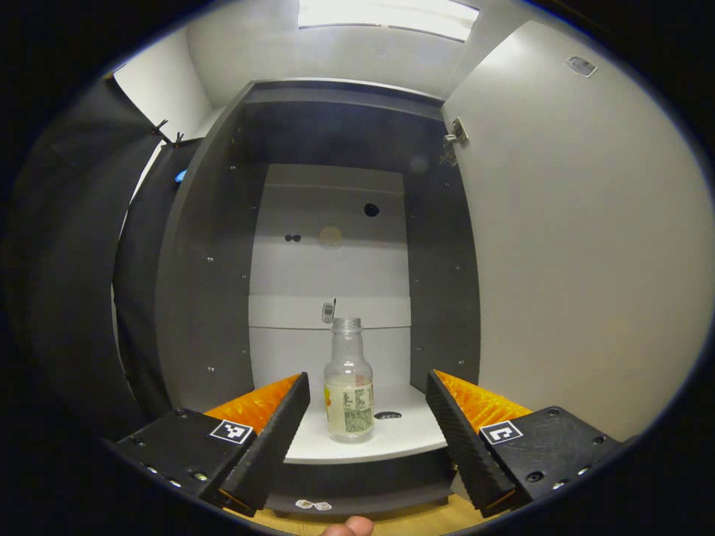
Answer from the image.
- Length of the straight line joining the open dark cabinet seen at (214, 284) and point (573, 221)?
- 438mm
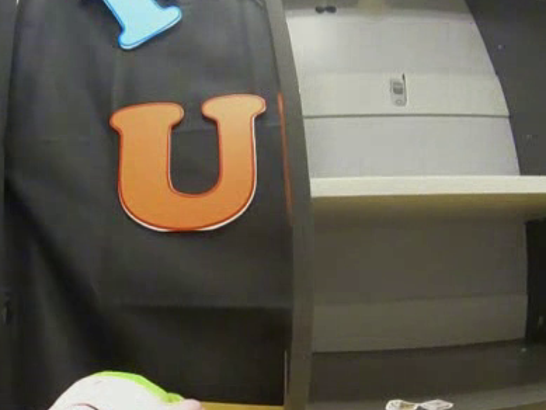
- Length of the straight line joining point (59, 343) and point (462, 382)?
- 818mm
